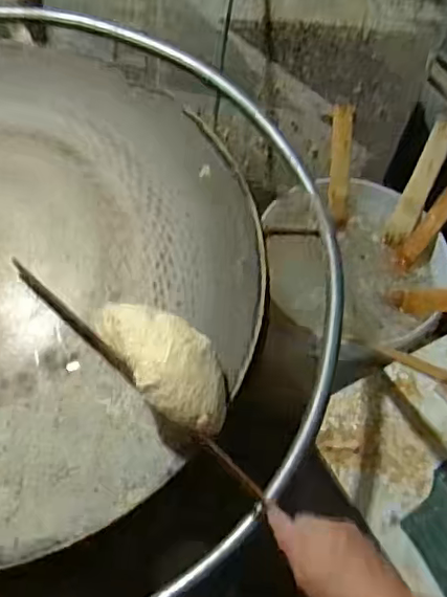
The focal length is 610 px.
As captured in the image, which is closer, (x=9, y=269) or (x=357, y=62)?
(x=9, y=269)

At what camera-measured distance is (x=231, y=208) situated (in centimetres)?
70.1

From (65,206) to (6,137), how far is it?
4.72 inches

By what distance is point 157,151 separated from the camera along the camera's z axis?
733 mm

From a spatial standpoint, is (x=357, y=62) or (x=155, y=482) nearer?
(x=155, y=482)

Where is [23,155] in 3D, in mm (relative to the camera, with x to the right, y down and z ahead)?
(-230, -158, 698)

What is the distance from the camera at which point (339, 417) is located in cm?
78.3

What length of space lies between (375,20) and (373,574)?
30.49 inches

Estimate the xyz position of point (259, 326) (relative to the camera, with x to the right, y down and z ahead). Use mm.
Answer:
(34, 32, 630)

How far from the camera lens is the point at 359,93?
102.8cm

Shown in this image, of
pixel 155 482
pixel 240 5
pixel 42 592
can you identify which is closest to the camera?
pixel 155 482

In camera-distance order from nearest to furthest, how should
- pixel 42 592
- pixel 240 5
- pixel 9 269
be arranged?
1. pixel 9 269
2. pixel 42 592
3. pixel 240 5

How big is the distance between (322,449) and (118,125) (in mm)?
467

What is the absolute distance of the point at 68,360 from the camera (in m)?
0.586

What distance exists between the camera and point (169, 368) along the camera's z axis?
522 millimetres

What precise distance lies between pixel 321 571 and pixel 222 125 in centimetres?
84.5

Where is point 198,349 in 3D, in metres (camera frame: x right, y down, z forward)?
(-0.025, 0.049, 0.552)

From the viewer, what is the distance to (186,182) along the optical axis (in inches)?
28.09

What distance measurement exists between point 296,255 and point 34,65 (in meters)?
0.430

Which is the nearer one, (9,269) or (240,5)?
(9,269)

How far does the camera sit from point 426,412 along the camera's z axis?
0.796 m

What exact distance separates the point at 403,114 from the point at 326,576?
78.1cm

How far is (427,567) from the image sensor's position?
0.689m
